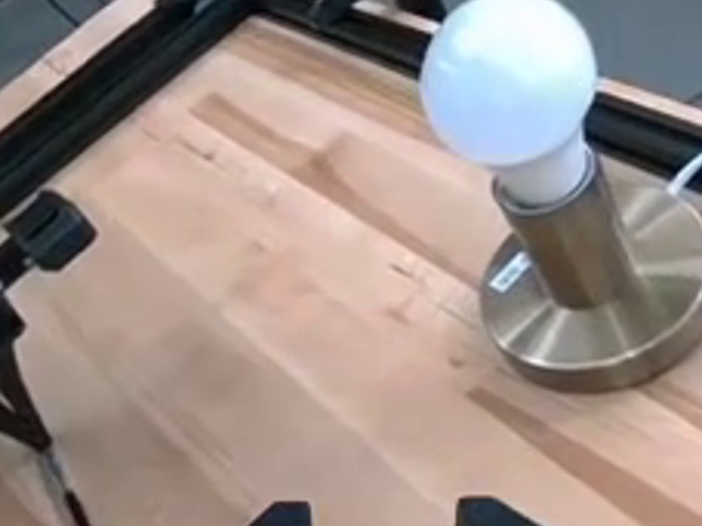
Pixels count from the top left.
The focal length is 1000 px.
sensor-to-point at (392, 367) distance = 45.5 cm
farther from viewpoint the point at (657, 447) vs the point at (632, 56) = the point at (632, 56)
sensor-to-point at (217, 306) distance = 53.6 cm
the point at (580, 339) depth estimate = 40.1 cm
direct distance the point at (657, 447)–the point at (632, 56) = 166.2 cm
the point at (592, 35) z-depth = 201.1 cm
